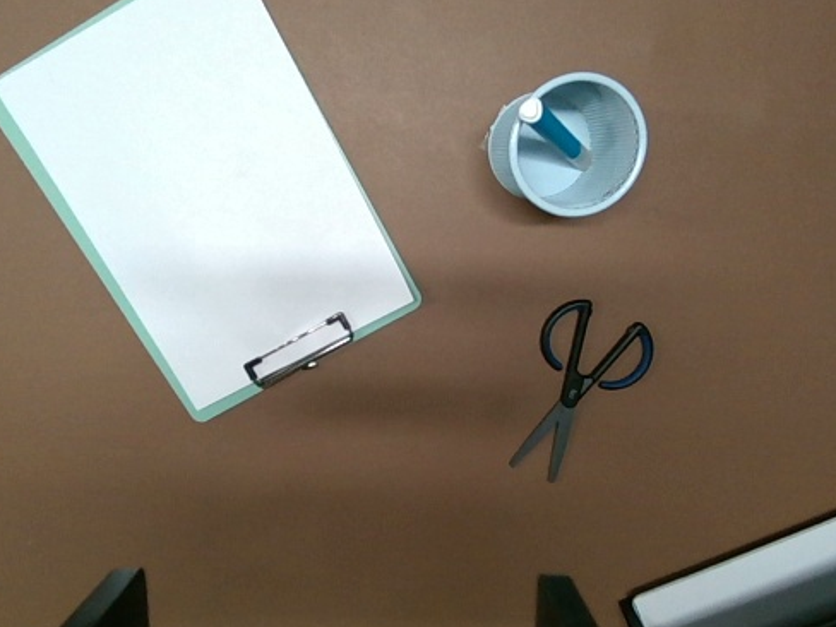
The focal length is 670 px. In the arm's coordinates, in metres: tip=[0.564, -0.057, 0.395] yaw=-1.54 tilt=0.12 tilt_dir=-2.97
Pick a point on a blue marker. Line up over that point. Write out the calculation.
Blue marker: pixel (542, 119)
Where the gripper would land: (365, 312)
Error right in the image: about 0.116 m
Error up in the image: about 0.139 m
Image right, in the arm's axes = (cos(yaw), sin(yaw)) = (cos(-1.54), sin(-1.54)) = (0.031, -1.000)
Image up, in the arm's axes = (-sin(yaw), cos(yaw)) = (1.000, 0.031)
Move = error right * image right + error up * image up = 0.116 * (0.031, -1.000) + 0.139 * (1.000, 0.031) = (0.143, -0.112) m
Goal = tip + move = (0.564, -0.057) + (0.143, -0.112) = (0.707, -0.169) m
Length of the move = sqrt(0.143^2 + (-0.112)^2) = 0.182 m
Lined up already (within 0.02 m)? 0.182 >= 0.02, so no
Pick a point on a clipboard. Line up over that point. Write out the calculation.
Clipboard: pixel (168, 127)
Where the gripper would land: (365, 312)
Error right in the image: about -0.149 m
Error up in the image: about 0.148 m
Image right, in the arm's axes = (cos(yaw), sin(yaw)) = (cos(-1.54), sin(-1.54)) = (0.031, -1.000)
Image up, in the arm's axes = (-sin(yaw), cos(yaw)) = (1.000, 0.031)
Move = error right * image right + error up * image up = -0.149 * (0.031, -1.000) + 0.148 * (1.000, 0.031) = (0.143, 0.154) m
Goal = tip + move = (0.564, -0.057) + (0.143, 0.154) = (0.707, 0.097) m
Length of the move = sqrt(0.143^2 + 0.154^2) = 0.210 m
Lined up already (within 0.02 m)? 0.210 >= 0.02, so no
